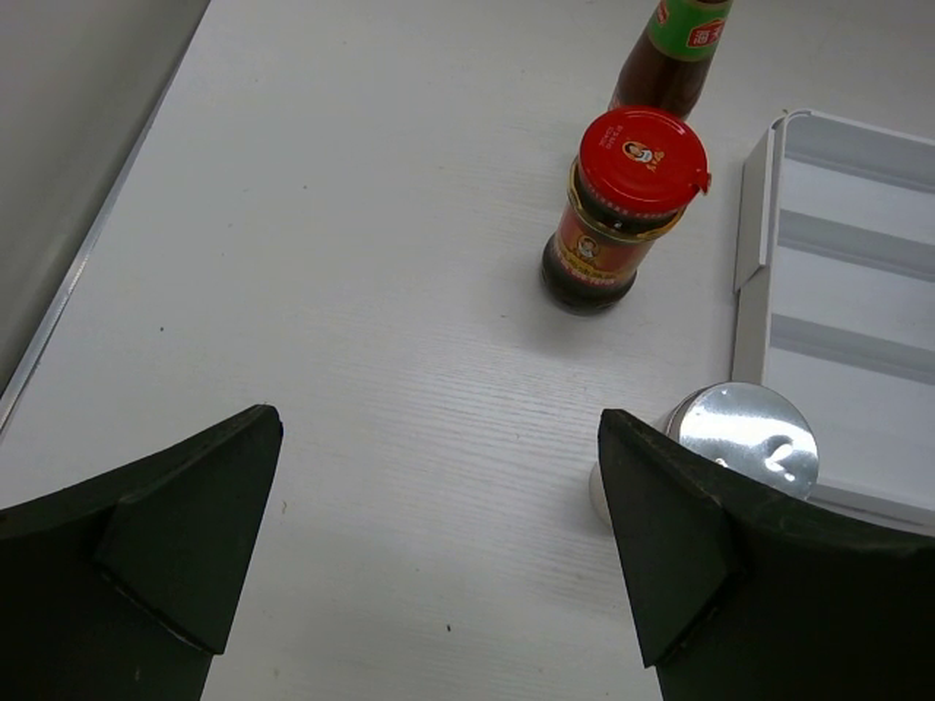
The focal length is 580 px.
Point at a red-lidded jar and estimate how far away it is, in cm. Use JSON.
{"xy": [640, 164], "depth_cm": 28.8}
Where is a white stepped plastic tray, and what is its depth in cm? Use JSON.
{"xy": [836, 244], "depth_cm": 42.4}
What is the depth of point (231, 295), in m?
0.406
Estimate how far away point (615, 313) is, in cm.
40.8
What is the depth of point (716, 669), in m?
0.081
